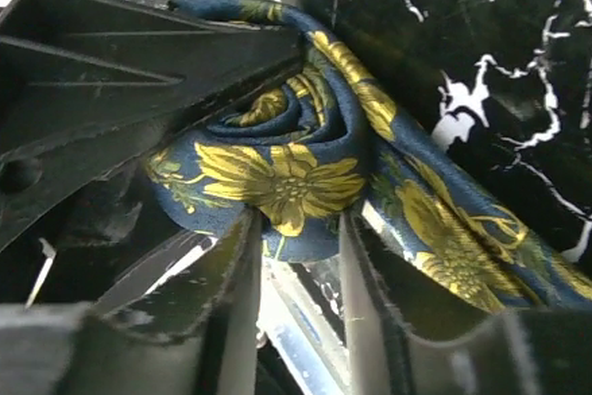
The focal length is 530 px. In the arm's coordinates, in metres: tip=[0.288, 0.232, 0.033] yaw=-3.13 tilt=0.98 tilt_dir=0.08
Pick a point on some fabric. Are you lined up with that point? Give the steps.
Fabric: at (322, 143)
Where the gripper would land, going straight down: (302, 217)
Offset right in the image ~ -0.002 m
Offset up in the image ~ 0.026 m
Image right, in the arm's axes = (cos(yaw), sin(yaw)) = (cos(-3.13), sin(-3.13)) = (-1.000, -0.012)
Image up, in the arm's axes = (-sin(yaw), cos(yaw)) = (0.012, -1.000)
Move = offset right * image right + offset up * image up = -0.002 * (-1.000, -0.012) + 0.026 * (0.012, -1.000) = (0.002, -0.026) m
Target = tip + move = (0.288, 0.232) + (0.002, -0.026) = (0.290, 0.206) m
Distance to move = sqrt(0.002**2 + (-0.026)**2) = 0.026 m
Lined up (within 0.02 m)? 0.026 >= 0.02, so no
